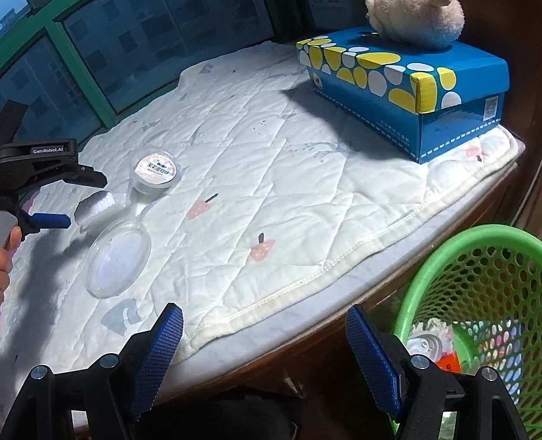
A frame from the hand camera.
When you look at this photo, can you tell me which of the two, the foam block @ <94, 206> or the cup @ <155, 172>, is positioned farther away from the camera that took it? the cup
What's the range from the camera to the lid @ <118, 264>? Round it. 25 cm
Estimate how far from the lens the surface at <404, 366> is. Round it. 7 cm
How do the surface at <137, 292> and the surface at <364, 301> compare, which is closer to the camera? the surface at <364, 301>
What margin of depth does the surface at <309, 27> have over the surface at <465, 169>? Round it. 50 cm
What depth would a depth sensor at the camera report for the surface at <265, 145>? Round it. 30 cm
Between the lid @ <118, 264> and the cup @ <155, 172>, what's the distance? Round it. 12 cm
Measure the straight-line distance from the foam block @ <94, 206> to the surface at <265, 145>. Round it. 21 cm
